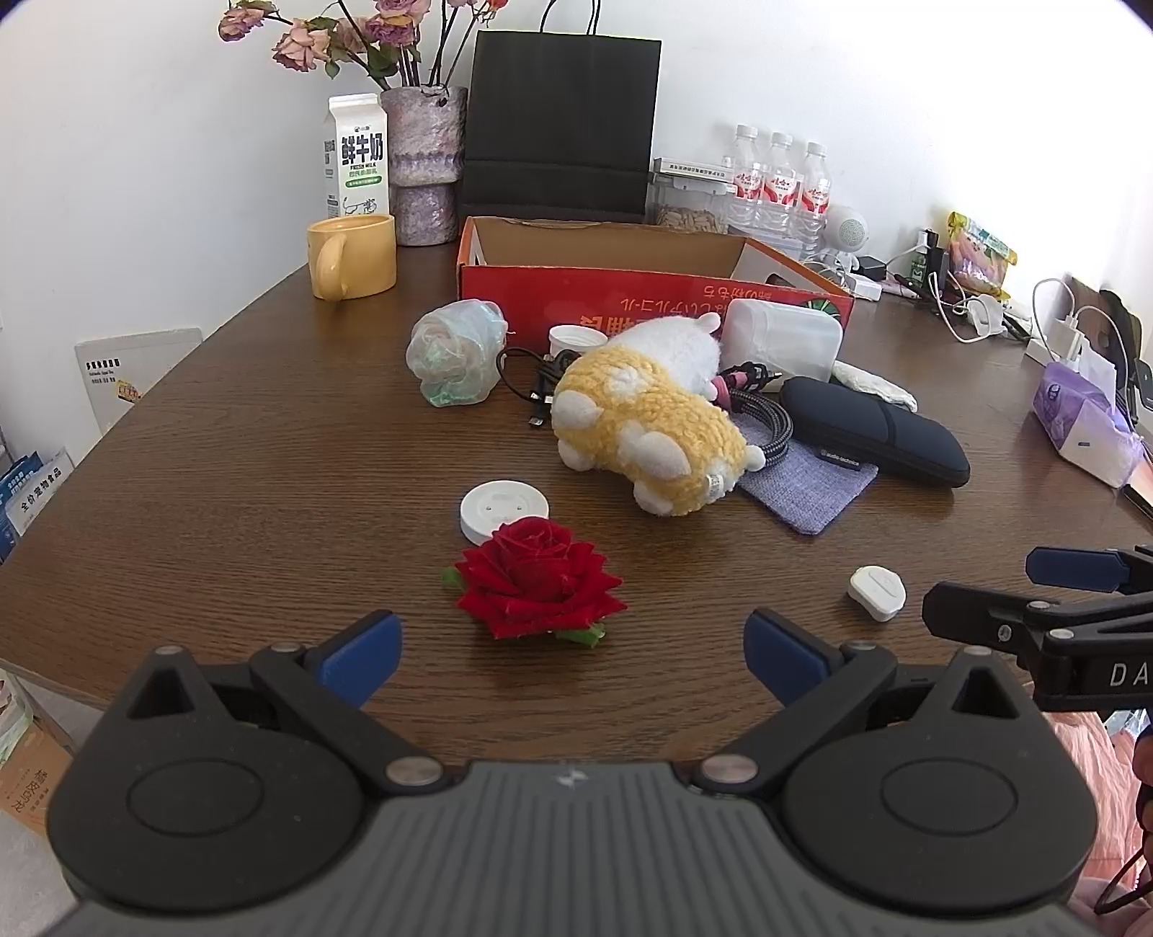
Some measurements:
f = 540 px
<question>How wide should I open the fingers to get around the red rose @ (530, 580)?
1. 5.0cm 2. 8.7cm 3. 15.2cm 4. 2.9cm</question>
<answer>1. 5.0cm</answer>
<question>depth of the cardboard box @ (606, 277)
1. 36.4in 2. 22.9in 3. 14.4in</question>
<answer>3. 14.4in</answer>
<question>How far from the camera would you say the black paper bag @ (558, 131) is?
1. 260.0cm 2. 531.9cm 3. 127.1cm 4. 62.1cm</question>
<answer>4. 62.1cm</answer>
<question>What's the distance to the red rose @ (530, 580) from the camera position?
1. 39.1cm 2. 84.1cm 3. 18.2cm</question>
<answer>3. 18.2cm</answer>
